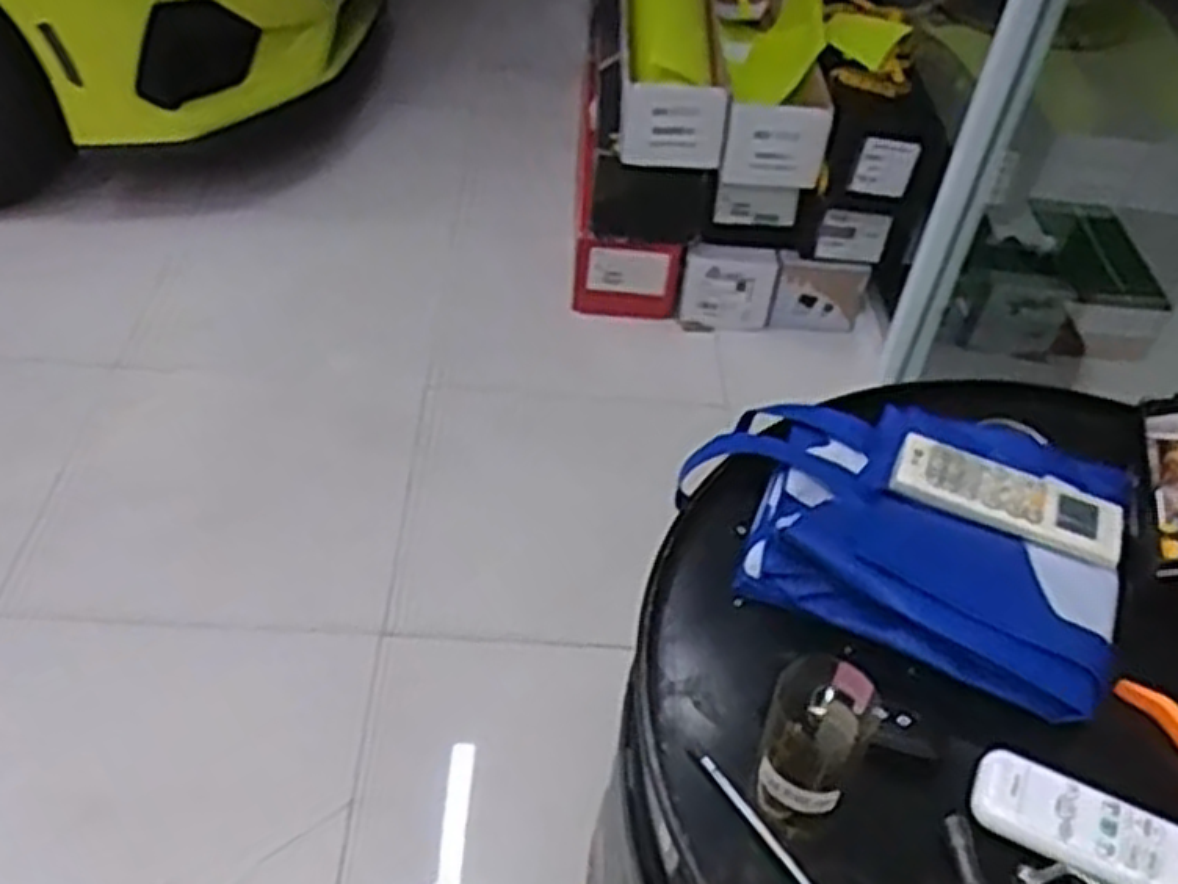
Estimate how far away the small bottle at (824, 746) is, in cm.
55.8
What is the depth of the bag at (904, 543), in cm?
72.0
